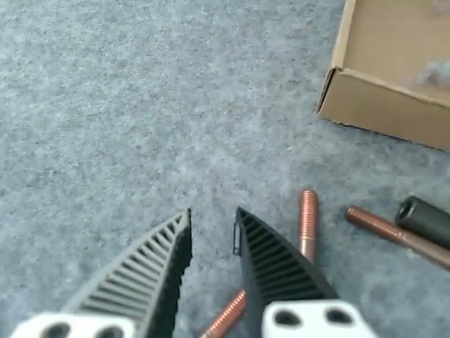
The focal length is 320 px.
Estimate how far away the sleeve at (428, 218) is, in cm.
15.1
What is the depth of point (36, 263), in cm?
16.9
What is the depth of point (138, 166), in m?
0.187
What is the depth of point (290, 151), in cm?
18.2
